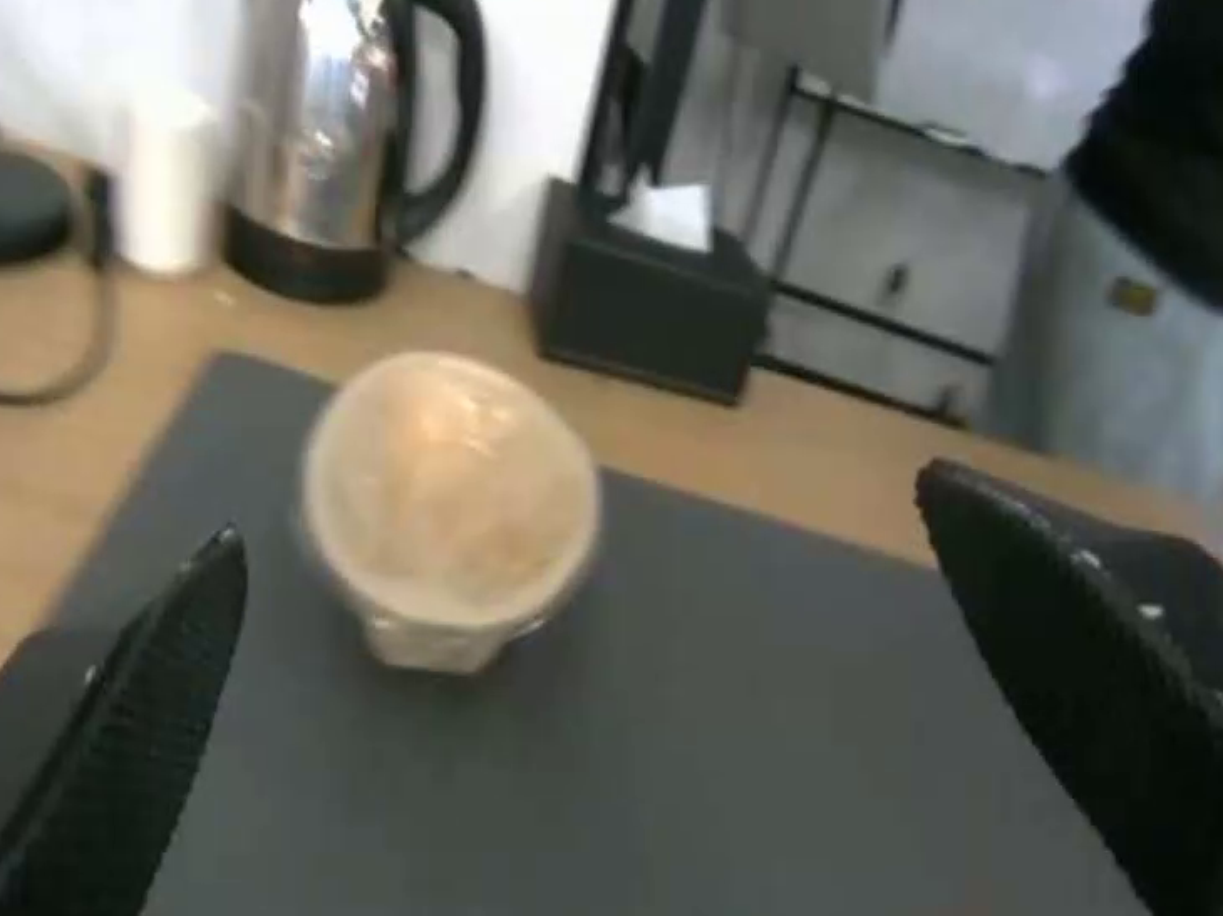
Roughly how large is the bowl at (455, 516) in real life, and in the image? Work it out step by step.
True size: about 15.8 cm
Edge pixels: (354, 379), (537, 627)
Size in pixels = sqrt((537 - 354)^2 + (627 - 379)^2) = 308 px
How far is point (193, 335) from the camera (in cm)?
58.8
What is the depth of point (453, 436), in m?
0.50
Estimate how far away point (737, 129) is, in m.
2.69
